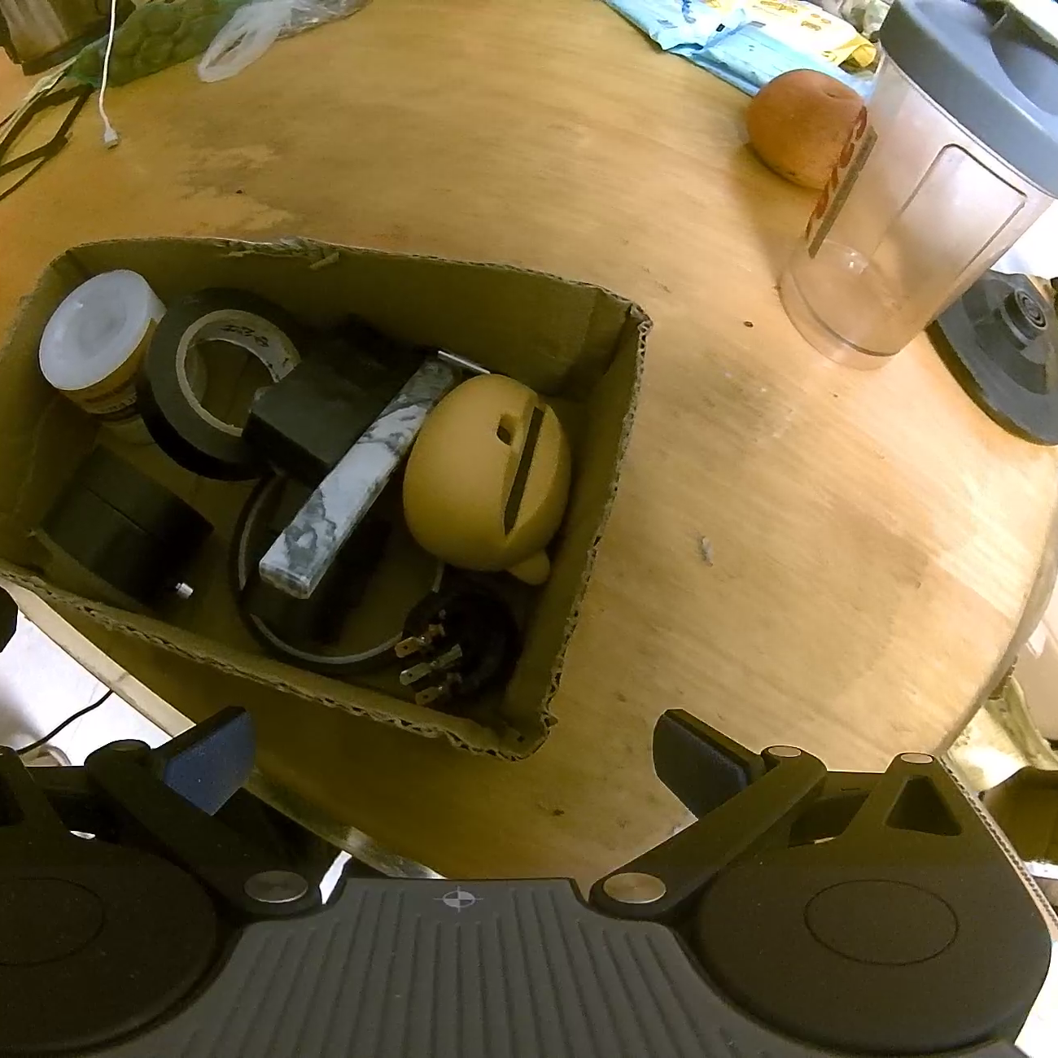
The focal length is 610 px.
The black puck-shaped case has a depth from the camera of 7 inches.
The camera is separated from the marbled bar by 7 inches.
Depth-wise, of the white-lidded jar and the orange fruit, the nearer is the white-lidded jar.
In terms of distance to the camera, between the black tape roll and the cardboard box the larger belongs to the black tape roll.
